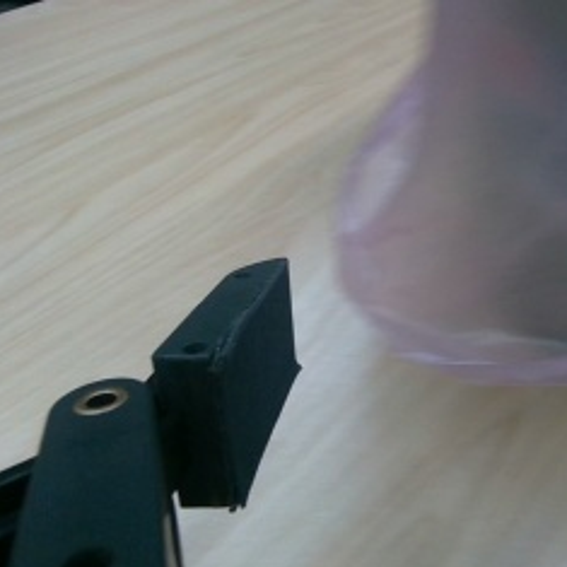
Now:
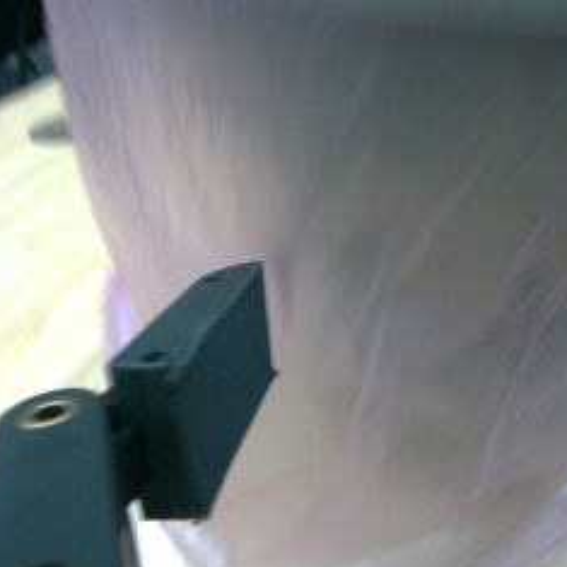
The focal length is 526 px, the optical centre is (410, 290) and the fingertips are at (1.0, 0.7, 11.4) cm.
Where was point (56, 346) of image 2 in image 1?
[258, 134]
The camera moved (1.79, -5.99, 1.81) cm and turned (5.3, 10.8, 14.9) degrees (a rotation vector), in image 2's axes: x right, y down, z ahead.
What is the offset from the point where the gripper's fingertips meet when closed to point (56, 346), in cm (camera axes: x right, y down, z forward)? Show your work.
In image 1: (258, 134)
Lens distortion: small
Without the rotation = (258, 134) rotated by (-5.3, -10.8, -14.9) degrees = (116, 235)
Disparity in y = 235 − 346 = -111 px
Pixels from centre = 235 − 290 = -55 px
Depth = (focal length × move down − pixels from centre × move ahead) / disparity = (526 × (-5.99) − (-55) × 1.81) / (-111) = (-3150.74 − (-99.55)) / (-111) = -3051.19 / (-111) = 27.5 cm
Right of the camera ≈ -18.7 cm
Down from the camera ≈ 3.0 cm
Offset = (right, down, depth) − fingertips = (-18.7, 3.0, 27.5) − (1.0, 0.7, 11.4) = (-19.7, 2.3, 16.1) cm
Between the fingers? no
